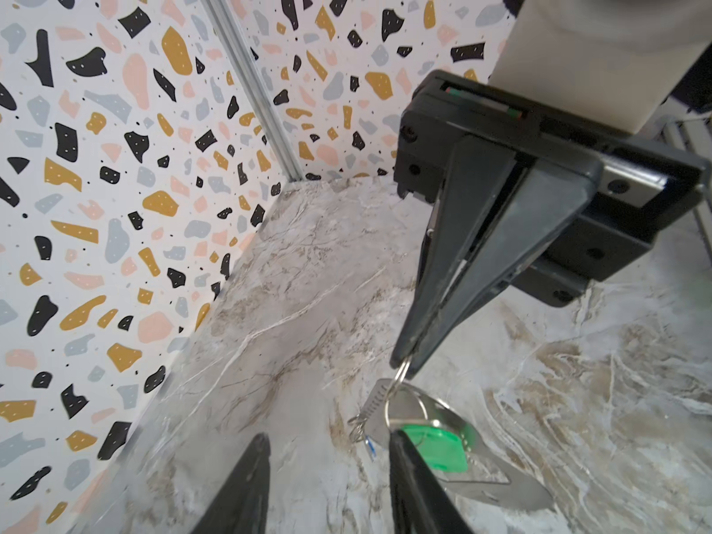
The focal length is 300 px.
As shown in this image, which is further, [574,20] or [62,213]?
[62,213]

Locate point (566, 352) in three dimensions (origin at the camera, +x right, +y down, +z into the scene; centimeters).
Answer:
(24.3, 9.5, 37.2)

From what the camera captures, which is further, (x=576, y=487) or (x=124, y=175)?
(x=124, y=175)

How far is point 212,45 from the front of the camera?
0.59m

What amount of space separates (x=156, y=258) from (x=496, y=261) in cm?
56.7

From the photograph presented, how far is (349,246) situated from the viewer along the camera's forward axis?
0.58 metres

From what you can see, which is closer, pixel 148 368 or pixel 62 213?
pixel 62 213

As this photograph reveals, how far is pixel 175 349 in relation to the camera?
0.54 metres

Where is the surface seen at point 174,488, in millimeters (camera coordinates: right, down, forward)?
(-253, 287, 376)

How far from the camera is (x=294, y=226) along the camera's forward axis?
2.177 ft

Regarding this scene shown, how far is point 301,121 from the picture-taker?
72.4 centimetres

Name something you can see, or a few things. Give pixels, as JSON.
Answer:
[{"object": "green-tagged key", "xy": [438, 444]}, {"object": "blue tag", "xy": [370, 447]}]

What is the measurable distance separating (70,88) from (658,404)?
2.572 ft

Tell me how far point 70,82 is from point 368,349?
544 mm

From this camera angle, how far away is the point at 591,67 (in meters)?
0.10

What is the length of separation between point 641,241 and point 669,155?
0.03 metres

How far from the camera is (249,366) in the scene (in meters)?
0.47

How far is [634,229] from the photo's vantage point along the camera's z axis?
0.12m
